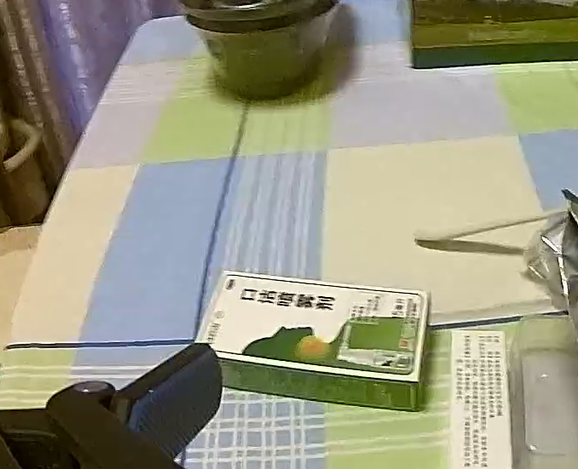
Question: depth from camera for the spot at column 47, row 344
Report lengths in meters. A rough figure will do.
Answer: Approx. 0.37 meters

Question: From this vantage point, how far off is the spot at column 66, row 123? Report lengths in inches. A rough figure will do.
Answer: Approx. 64 inches

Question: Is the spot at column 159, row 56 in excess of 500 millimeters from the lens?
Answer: Yes

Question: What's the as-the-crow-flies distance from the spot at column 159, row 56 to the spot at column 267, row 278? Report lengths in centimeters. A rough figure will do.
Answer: Approx. 36 centimeters

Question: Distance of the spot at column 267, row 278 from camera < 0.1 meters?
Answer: No

